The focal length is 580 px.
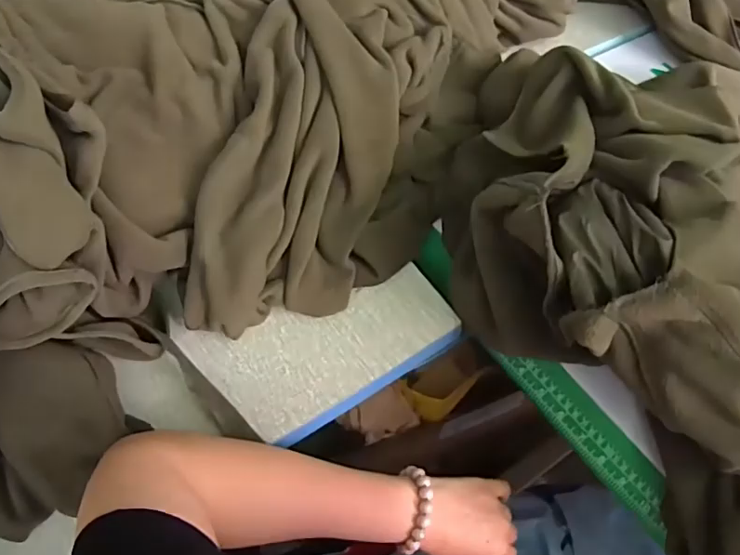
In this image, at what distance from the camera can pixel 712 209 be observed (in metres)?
0.366

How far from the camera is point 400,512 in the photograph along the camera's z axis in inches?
14.79

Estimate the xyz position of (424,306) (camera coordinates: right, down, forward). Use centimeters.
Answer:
(4.4, 2.3, 46.6)

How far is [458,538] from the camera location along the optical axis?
1.251 ft

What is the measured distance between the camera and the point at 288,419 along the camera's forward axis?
16.63 inches

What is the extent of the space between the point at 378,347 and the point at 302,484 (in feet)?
0.424

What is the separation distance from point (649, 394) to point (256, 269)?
28.7 cm

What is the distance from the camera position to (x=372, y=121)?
44.3 cm

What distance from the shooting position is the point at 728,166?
0.430 m

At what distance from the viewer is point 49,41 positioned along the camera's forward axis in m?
0.408

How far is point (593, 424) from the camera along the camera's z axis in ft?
1.392

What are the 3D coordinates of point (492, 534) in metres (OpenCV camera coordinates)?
(0.086, 0.196, 0.397)

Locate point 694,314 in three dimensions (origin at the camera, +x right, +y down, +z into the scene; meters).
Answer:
(0.190, 0.025, 0.302)

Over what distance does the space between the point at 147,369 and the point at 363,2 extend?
365 millimetres

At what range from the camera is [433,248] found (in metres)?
0.504
